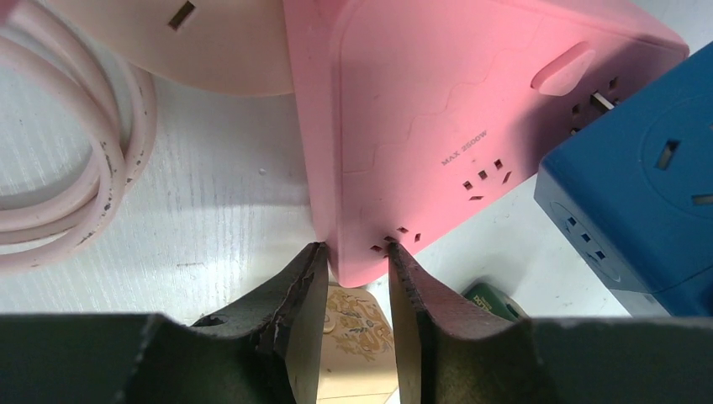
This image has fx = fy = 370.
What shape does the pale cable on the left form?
The cable is wound into a rounded coil.

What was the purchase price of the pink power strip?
Cannot be determined from the photo.

Camera-to-socket at <421, 108> range, in cm? Tell me briefly.
Approximately 10 cm.

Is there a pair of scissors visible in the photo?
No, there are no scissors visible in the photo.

How far does the spot at <192, 360> lie from the point of view of this shot, in cm? Tell me briefly.
Looks like 4 cm.

am i right that the spot at <159, 185> is further from camera than the spot at <420, 23>
Yep

Which is at a greater distance from the camera, the spot at <256, 380> or the spot at <679, 254>? Tell me briefly.
The spot at <679, 254> is further away.

